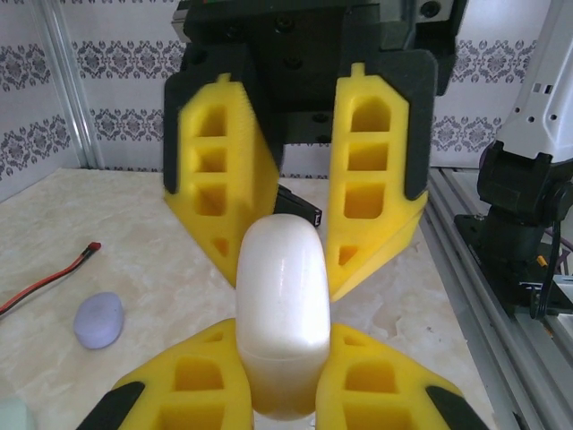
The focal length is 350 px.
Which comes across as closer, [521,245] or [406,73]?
[406,73]

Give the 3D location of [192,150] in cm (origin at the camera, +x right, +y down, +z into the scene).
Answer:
(-2.7, -2.1, 10.9)

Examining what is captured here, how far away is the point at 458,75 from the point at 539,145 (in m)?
0.347

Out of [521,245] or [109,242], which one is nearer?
[521,245]

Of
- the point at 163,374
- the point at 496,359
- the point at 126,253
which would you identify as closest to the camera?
the point at 163,374

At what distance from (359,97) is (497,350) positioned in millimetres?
341

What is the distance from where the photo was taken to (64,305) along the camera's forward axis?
1.272ft

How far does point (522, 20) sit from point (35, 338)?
2.706 feet

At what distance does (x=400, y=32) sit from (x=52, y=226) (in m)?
0.589

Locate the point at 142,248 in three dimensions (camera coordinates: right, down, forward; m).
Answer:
(-0.189, 0.042, 0.483)

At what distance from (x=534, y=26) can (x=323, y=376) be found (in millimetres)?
753

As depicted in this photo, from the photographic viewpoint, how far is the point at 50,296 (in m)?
0.403

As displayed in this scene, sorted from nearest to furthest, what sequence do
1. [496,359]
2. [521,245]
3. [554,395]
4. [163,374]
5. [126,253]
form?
[163,374]
[554,395]
[496,359]
[521,245]
[126,253]

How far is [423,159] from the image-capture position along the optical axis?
0.304ft

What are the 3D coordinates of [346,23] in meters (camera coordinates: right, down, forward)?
(0.019, -0.057, 0.102)

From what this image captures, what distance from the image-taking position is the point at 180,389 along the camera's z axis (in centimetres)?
7.1

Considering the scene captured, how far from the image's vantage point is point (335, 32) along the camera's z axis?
11.1 centimetres

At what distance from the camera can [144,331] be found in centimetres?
35.6

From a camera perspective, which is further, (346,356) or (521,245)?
(521,245)

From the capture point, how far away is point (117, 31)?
0.676 m

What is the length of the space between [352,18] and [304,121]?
53mm

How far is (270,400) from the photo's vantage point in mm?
72

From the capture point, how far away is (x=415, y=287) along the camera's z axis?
41.0 centimetres
